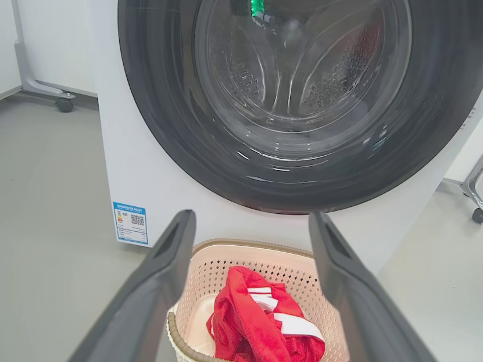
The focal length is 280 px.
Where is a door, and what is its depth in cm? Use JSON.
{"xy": [158, 85], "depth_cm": 41.0}
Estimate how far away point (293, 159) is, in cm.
49.0
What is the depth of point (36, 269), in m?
0.561
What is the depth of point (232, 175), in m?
0.468
